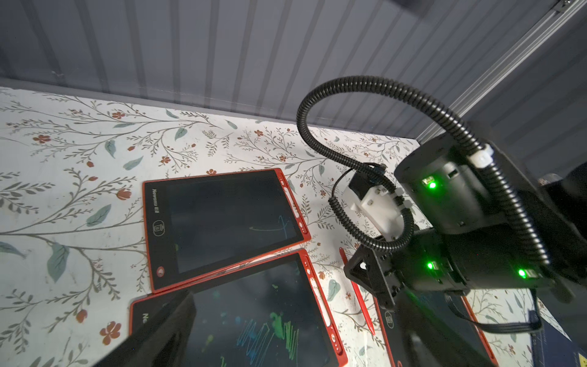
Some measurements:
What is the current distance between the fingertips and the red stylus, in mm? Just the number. 264
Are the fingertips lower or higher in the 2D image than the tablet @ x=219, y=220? lower
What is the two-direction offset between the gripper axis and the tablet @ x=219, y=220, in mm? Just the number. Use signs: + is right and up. (-108, -94)
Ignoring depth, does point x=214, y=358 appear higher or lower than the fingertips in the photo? lower
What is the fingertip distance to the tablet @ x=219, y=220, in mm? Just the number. 231
